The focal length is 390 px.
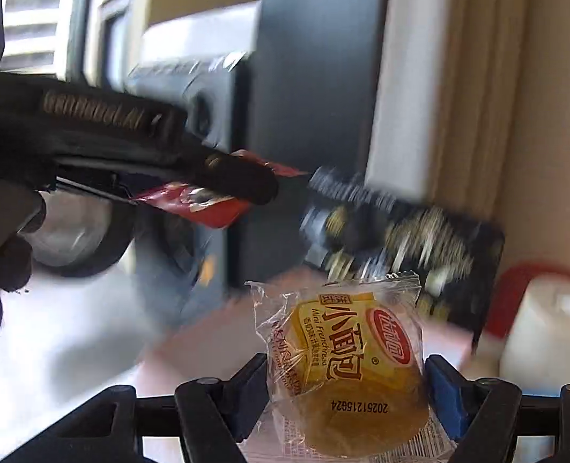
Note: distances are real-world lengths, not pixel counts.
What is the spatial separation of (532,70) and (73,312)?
1.610m

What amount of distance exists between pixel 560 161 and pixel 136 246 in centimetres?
127.2

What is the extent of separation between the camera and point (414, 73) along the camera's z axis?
44.0 centimetres

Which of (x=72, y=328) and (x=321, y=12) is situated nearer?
(x=321, y=12)

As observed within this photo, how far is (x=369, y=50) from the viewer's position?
1.650ft

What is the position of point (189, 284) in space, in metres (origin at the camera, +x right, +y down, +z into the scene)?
(-0.265, 0.140, 1.077)

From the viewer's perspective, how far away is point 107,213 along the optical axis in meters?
1.212

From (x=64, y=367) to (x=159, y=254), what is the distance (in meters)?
0.491

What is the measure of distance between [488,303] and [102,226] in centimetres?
118.2

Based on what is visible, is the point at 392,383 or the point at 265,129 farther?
the point at 265,129

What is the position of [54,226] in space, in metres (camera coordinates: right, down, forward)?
(-0.756, -0.031, 1.155)

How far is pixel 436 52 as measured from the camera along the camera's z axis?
1.346 feet

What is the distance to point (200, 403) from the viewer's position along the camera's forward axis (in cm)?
8.3

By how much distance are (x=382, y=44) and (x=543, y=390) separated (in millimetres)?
454

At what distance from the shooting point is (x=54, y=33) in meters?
1.668

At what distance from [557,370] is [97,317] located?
56.85 inches

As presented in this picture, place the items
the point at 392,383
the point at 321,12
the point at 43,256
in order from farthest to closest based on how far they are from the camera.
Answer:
the point at 43,256, the point at 321,12, the point at 392,383

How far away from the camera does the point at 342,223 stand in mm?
450

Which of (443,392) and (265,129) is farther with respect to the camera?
(265,129)

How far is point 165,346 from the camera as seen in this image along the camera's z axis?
0.969 feet

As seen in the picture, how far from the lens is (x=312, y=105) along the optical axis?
0.628 metres

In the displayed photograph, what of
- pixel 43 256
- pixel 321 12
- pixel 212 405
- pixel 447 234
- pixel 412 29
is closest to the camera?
pixel 212 405

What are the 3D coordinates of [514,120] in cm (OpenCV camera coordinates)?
(42.4, -22.2, 64.9)
